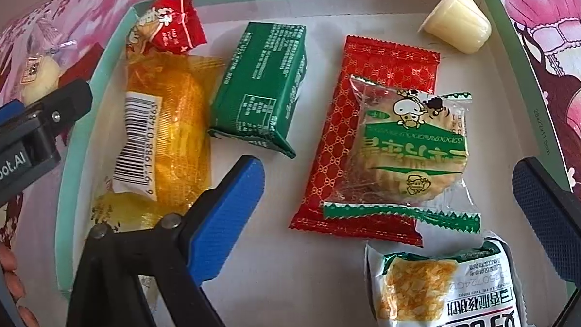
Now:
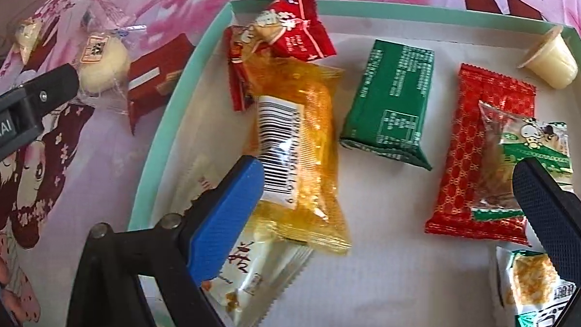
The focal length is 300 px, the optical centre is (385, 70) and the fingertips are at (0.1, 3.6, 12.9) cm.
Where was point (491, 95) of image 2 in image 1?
[376, 68]
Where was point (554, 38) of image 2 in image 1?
out of view
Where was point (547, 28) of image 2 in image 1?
out of view
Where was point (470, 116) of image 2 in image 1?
[347, 94]
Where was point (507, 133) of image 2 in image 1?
[374, 111]
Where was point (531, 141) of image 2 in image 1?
[408, 118]
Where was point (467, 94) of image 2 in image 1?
[348, 69]
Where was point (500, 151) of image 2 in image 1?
[362, 133]
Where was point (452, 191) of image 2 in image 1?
[320, 181]
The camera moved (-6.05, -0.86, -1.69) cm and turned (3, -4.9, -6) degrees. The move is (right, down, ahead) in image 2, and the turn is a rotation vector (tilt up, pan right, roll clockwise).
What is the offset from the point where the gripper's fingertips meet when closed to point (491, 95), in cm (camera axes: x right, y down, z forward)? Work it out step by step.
Match in image 1: (376, 68)
Lens distortion: small
With the camera's turn undone = (376, 68) rotated by (-3, 4.9, 6) degrees = (401, 84)
Disparity in x = 401 - 491 = -90 px
Pixels from centre = 401 - 385 = 16 px
Depth = (focal length · move right - pixels from centre · move ahead) / disparity = (300 · (-6.05) - 16 · (-1.69)) / (-90) = (-1815 - (-27.04)) / (-90) = -1787.96 / (-90) = 19.9 cm
Right of the camera ≈ 7.3 cm
Down from the camera ≈ 1.7 cm
From the fingertips = (right, down, depth) - fingertips = (7.3, 1.7, 19.9) - (0.1, 3.6, 12.9) = (7.2, -1.9, 7.0) cm
Between the fingers? no
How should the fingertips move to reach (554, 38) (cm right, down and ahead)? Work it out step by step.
Match in image 1: out of view, so can't triangulate
Depth by eye ≈ 18.3 cm
Right of the camera ≈ 11.7 cm
Down from the camera ≈ -2.2 cm
From the fingertips = (right, down, depth) - fingertips = (11.7, -2.2, 18.3) - (0.1, 3.6, 12.9) = (11.6, -5.8, 5.4) cm
Between the fingers? no
